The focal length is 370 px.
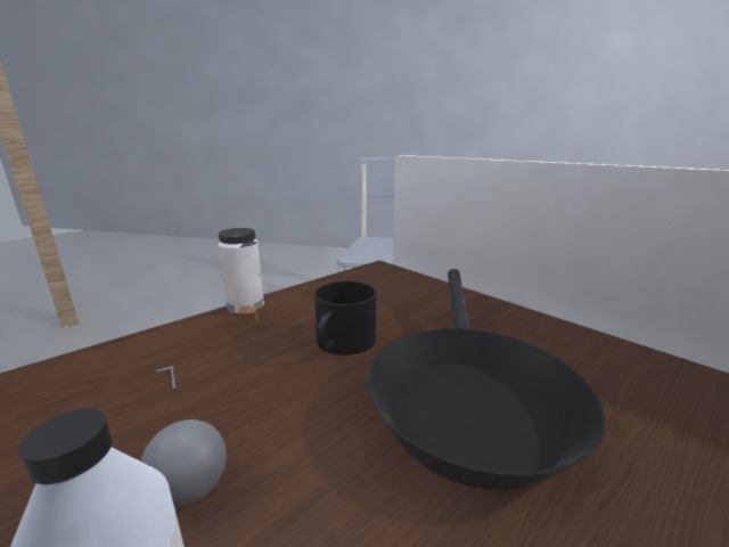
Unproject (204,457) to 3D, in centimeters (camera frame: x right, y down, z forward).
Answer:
(-12.9, 14.9, 30.1)

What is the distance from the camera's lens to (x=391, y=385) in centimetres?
45.1

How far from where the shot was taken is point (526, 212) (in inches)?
27.72

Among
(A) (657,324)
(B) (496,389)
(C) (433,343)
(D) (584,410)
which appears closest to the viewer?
(D) (584,410)

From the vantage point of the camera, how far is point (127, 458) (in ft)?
0.60

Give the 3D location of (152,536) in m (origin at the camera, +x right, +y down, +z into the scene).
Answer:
(-0.099, 0.122, 0.173)

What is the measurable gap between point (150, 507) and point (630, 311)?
699mm

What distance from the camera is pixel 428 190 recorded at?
0.86m

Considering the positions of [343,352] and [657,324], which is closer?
[343,352]

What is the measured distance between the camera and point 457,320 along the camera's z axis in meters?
0.54

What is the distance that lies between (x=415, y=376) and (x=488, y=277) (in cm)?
39.6

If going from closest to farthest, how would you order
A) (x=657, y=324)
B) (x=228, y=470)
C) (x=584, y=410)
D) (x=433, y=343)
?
(x=228, y=470)
(x=584, y=410)
(x=433, y=343)
(x=657, y=324)

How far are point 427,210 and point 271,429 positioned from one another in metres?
0.62

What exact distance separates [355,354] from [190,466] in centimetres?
27.5

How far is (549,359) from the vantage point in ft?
1.48

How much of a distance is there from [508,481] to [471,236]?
569 millimetres

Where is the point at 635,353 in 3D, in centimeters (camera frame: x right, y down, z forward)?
(39.1, 11.6, 53.8)

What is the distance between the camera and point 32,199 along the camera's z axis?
1.76 metres

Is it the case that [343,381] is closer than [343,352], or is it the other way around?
[343,381]

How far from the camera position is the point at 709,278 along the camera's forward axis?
0.53 metres

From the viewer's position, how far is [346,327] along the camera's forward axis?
51.9cm

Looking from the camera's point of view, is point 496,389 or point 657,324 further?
point 657,324

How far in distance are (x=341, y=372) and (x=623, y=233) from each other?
0.50 metres
